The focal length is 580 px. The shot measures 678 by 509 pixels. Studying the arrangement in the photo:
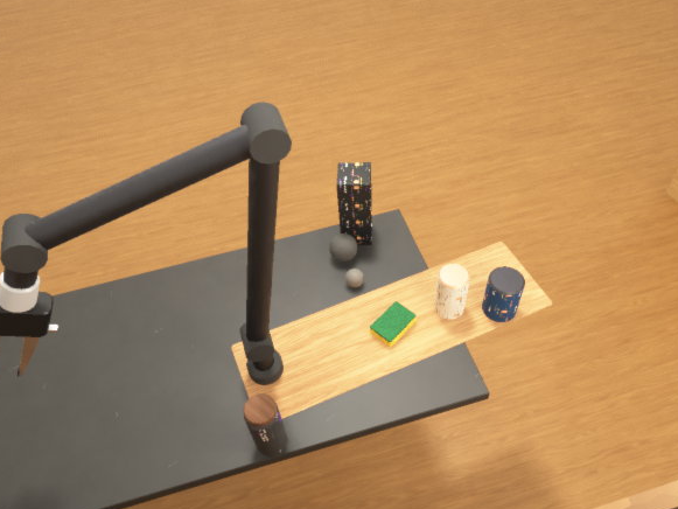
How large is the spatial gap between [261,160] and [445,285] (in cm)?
56.0

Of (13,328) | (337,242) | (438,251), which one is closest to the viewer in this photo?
(13,328)

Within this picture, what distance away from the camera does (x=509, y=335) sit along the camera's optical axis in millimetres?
2186

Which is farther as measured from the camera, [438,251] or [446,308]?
[438,251]

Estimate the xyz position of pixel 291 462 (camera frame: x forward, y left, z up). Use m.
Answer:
(1.931, 0.158, -0.689)

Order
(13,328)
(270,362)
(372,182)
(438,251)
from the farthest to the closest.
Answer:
(372,182) > (438,251) > (270,362) > (13,328)

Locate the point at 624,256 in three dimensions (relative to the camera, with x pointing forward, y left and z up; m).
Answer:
(2.389, -1.170, -0.007)

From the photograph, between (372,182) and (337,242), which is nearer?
(337,242)

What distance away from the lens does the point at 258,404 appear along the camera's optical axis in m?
1.015

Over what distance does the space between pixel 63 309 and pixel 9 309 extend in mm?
535

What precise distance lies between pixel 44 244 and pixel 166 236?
1.857 metres

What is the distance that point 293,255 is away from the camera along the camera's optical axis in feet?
4.657

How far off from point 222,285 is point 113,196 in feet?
2.039

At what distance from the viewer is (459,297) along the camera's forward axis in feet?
3.969

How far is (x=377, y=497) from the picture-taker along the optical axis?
1.845 m

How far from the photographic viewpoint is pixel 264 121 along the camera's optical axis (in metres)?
0.746

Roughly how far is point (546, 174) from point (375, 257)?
1.625 metres

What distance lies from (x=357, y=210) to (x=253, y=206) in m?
0.512

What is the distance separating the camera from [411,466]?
190.1 centimetres

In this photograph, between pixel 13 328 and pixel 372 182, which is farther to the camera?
pixel 372 182

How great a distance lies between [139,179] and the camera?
769 millimetres

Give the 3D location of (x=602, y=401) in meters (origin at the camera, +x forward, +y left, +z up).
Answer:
(2.004, -0.905, -0.502)

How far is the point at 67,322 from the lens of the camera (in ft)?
4.368
